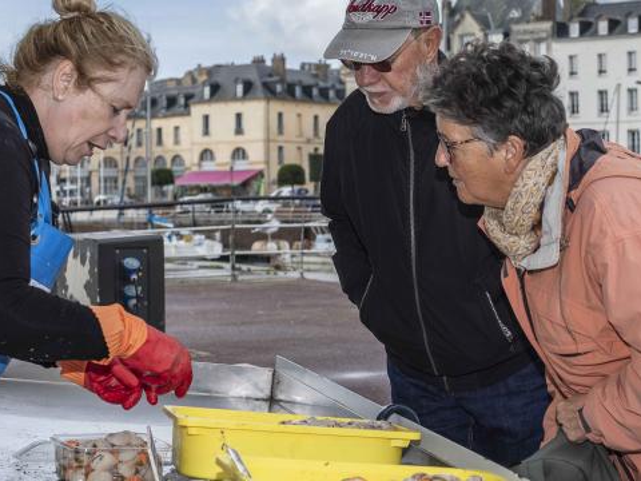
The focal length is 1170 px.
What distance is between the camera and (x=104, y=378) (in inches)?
106

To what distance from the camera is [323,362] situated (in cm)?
831

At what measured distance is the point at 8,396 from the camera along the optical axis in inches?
159

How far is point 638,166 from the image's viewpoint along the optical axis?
7.77ft

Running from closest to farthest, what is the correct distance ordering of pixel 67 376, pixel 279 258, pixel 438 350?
pixel 67 376 < pixel 438 350 < pixel 279 258

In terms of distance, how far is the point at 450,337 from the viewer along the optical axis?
3.26m

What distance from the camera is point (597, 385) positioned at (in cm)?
248

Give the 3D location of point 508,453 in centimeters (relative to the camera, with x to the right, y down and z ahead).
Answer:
(54, 62, 339)

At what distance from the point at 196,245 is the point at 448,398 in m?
33.9

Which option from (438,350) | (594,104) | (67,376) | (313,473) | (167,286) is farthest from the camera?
(594,104)

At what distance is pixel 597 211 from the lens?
7.52 feet

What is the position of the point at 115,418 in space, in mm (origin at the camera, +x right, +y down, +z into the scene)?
(-657, 571, 3756)

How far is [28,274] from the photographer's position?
7.34ft

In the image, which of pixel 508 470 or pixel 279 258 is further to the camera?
pixel 279 258

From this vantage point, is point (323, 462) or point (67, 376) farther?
point (67, 376)

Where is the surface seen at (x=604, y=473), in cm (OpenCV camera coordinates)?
(62, 51, 256)

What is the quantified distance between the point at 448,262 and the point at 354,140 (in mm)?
509

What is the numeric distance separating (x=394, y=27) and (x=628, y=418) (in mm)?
1396

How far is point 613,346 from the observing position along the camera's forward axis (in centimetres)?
245

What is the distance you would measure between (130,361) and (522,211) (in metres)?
0.89

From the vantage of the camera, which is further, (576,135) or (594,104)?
(594,104)

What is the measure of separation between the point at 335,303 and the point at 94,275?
663 cm

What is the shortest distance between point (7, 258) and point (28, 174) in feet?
0.57
